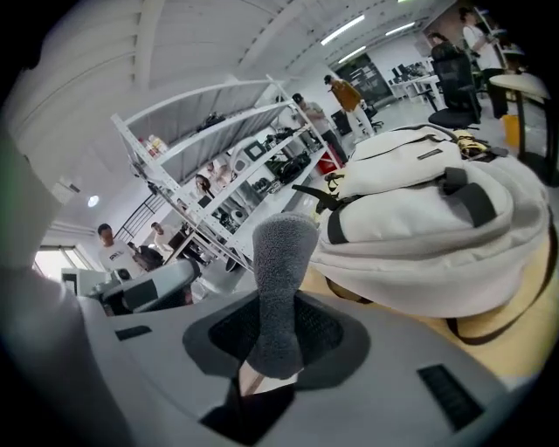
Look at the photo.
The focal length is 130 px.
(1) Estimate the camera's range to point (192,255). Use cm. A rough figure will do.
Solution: I'd say 282 cm.
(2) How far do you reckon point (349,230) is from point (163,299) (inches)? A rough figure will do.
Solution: roughly 9 in
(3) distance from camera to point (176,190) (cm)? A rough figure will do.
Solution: I'd estimate 63 cm.
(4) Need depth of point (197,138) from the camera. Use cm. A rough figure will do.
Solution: Roughly 72 cm from the viewpoint.
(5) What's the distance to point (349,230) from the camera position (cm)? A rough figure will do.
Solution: 17 cm, roughly.
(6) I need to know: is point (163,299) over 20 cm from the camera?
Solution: No.
